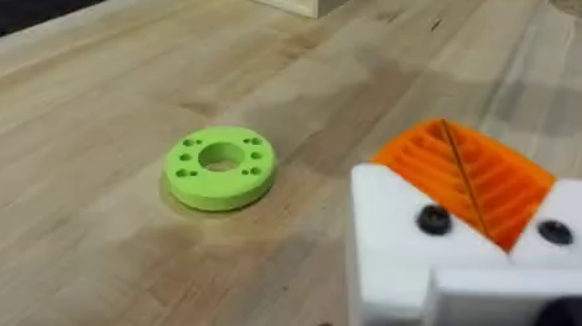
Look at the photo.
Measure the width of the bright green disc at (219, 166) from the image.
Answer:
From the image, the width of the bright green disc at (219, 166) is estimated at 0.085 meters.
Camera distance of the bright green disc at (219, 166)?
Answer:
The range from the camera to the bright green disc at (219, 166) is 0.405 meters.
